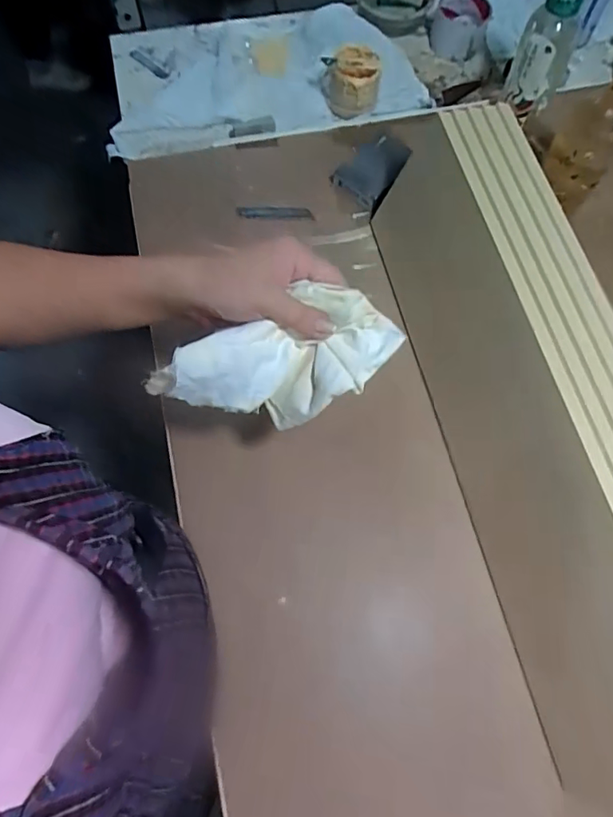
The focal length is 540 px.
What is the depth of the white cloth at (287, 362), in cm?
43.2
